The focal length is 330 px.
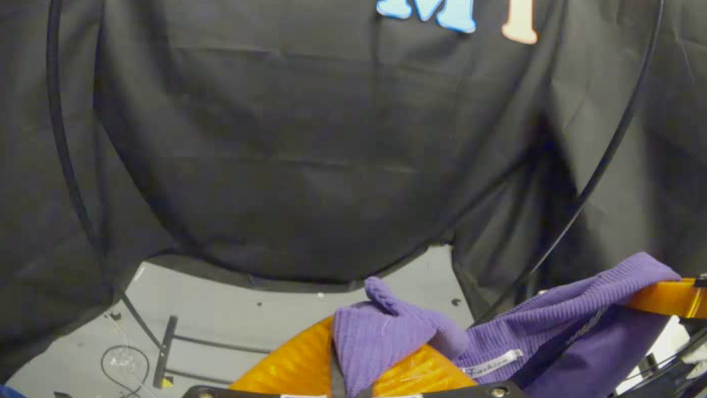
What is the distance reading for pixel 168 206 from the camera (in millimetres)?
1000

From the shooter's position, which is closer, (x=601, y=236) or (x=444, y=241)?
(x=601, y=236)

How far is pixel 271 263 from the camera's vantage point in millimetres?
1178

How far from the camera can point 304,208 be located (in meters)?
1.08

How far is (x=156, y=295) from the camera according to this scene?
3.102 ft

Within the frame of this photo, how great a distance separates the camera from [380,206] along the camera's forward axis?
115.6 centimetres

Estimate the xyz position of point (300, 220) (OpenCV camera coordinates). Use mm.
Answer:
(-182, 86, 1105)

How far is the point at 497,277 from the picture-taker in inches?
51.10

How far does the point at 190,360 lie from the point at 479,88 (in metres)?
1.43

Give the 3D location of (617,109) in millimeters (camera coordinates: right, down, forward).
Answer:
(907, -298, 778)

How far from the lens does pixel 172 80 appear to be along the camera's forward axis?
30.70 inches

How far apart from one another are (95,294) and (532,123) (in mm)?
1807

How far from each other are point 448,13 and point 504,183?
0.83 meters

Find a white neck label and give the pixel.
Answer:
(490, 364)

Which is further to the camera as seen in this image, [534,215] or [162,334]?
[534,215]

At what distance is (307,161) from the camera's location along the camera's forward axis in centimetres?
100.8

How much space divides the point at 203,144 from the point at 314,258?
2.008ft

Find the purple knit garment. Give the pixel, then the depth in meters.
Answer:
(394, 330), 0.118 meters

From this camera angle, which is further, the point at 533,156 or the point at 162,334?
the point at 533,156

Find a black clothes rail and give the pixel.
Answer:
(53, 48)
